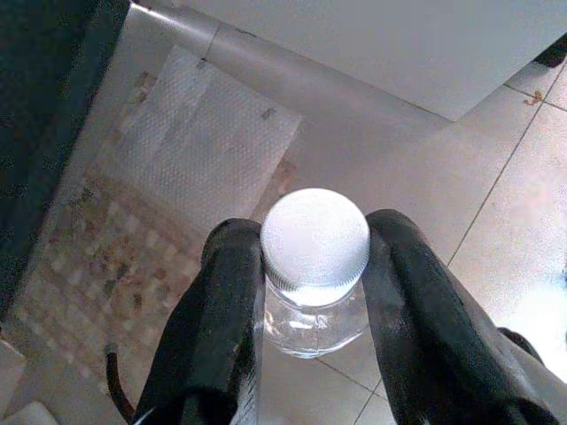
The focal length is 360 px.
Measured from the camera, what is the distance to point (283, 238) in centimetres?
8.9

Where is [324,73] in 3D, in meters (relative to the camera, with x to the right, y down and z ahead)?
(0.071, -0.255, 0.664)

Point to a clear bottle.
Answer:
(311, 297)

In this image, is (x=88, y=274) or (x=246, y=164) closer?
(x=246, y=164)

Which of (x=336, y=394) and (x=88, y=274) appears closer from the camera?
(x=336, y=394)

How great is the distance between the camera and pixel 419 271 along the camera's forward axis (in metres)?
0.068

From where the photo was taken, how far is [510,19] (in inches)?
12.84

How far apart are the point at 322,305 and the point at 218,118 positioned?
2.187 ft

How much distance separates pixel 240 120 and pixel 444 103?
1.196 feet

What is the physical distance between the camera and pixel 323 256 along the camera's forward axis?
8.7 centimetres

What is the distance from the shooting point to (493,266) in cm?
60.6

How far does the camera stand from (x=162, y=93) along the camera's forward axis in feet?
2.422

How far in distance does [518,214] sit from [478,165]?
0.105m

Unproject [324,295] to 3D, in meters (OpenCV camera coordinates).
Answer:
(0.009, 0.021, 0.088)

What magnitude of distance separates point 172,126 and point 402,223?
0.717 meters

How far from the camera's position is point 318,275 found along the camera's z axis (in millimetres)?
86

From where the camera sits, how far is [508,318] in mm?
602
